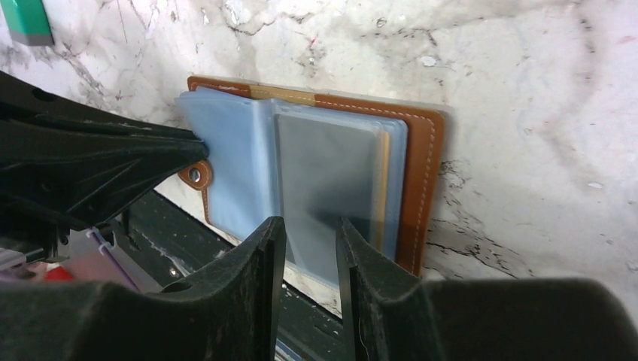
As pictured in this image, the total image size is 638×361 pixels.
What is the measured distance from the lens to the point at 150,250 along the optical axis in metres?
0.340

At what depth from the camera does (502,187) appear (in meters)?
0.115

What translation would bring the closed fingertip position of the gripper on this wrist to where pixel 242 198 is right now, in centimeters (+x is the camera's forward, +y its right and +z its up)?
(4.6, -4.2, 0.9)

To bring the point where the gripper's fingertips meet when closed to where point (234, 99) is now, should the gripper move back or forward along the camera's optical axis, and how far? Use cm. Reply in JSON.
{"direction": "forward", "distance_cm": 1.8}

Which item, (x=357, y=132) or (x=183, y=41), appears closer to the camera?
(x=357, y=132)

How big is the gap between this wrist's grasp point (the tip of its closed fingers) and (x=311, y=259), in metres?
0.036

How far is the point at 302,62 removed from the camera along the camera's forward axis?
14.8cm

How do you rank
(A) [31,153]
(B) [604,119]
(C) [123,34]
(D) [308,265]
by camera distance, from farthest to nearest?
(C) [123,34] → (D) [308,265] → (A) [31,153] → (B) [604,119]

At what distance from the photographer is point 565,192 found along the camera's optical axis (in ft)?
0.342

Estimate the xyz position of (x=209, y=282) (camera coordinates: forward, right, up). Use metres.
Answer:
(0.075, -0.026, -0.023)

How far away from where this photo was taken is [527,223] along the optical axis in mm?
114

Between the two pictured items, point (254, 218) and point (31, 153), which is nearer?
point (31, 153)

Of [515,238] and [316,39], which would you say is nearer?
[515,238]

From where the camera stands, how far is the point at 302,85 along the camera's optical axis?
152mm

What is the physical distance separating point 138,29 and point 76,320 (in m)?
0.242

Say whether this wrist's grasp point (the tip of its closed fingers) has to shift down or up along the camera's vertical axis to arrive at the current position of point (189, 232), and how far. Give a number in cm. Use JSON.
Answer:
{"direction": "down", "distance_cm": 2.4}

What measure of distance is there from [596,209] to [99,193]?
227 mm

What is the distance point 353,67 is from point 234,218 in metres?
0.124

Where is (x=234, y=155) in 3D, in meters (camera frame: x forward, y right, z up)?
(0.184, -0.049, 0.015)

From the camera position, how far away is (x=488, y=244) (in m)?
0.126

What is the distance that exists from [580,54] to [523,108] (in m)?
0.020

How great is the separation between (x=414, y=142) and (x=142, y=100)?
0.217m

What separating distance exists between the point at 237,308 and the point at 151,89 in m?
0.218

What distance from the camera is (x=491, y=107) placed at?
0.109m

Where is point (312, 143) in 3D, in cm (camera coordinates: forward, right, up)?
(14.9, -0.4, 1.8)

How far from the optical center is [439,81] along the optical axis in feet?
0.380

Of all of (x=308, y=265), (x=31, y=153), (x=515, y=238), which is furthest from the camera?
(x=308, y=265)
